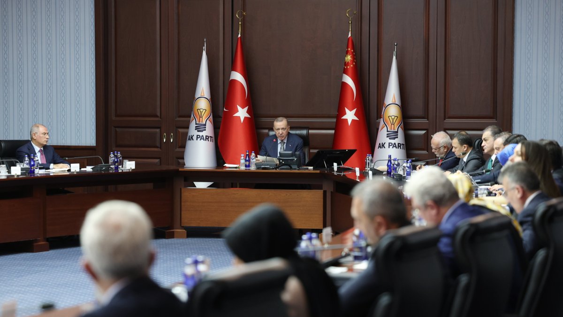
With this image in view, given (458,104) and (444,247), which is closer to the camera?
(444,247)

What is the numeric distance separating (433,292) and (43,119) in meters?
14.8

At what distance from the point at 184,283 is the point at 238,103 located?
1164 centimetres

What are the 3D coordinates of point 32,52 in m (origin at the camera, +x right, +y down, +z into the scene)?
(-3.43, -1.45, 17.98)

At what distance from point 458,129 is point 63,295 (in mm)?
7911

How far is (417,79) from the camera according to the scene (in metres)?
16.3

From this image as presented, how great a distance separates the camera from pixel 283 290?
285cm

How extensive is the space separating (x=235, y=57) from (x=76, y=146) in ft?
9.24

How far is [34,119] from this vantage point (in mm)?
18000

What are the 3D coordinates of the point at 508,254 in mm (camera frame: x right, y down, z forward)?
(759, 320, 4371)

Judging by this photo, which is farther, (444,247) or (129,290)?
(444,247)

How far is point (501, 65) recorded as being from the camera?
52.1ft

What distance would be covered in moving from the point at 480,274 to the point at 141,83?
13.5 m

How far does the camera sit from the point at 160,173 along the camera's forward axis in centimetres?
1364

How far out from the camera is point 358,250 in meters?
5.61

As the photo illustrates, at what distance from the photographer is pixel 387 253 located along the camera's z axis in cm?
330

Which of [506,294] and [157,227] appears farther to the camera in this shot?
[157,227]

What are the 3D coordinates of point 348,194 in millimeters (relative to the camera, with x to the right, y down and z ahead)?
(654, 353, 12766)

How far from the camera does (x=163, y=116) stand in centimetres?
1720

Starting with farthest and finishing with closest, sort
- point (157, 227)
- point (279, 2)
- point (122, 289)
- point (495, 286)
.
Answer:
point (279, 2) → point (157, 227) → point (495, 286) → point (122, 289)

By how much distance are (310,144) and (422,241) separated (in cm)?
1322

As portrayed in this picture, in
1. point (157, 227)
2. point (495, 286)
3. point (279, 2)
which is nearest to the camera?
point (495, 286)

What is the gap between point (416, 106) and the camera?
53.4ft
